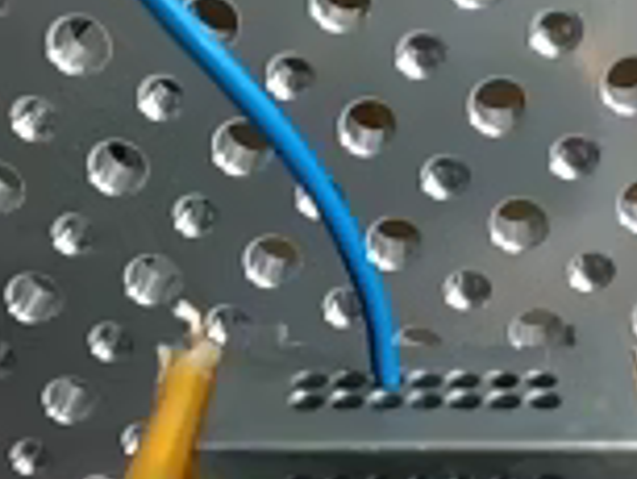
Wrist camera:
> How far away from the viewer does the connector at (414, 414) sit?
115 millimeters.
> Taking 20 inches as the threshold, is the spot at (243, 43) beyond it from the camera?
Nope.
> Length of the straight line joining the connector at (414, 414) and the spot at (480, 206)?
About 84 millimeters.
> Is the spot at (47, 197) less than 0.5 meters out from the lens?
Yep.
